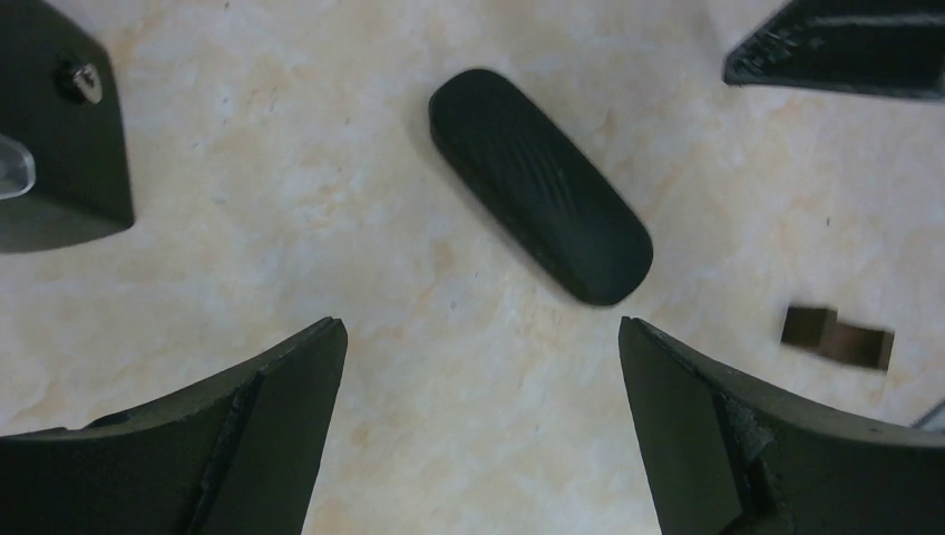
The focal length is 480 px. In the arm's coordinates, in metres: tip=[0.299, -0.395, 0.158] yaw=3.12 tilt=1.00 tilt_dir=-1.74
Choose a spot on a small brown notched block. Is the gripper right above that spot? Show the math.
Small brown notched block: pixel (851, 344)
Going straight down, the gripper lands at: (426, 325)
Error right in the image ≈ 0.291 m
Error up in the image ≈ -0.013 m
Image right, in the arm's axes = (cos(yaw), sin(yaw)) = (cos(3.12), sin(3.12)) = (-1.000, 0.022)
Image up, in the arm's axes = (-sin(yaw), cos(yaw)) = (-0.022, -1.000)
Move = error right · image right + error up · image up = 0.291 · (-1.000, 0.022) + (-0.013) · (-0.022, -1.000) = (-0.291, 0.019) m
Goal = tip + move = (0.299, -0.395) + (-0.291, 0.019) = (0.008, -0.376) m
Length of the move = √((-0.291)² + 0.019²) = 0.292 m
Lined up (within 0.02 m)? 0.292 ≥ 0.02, so no
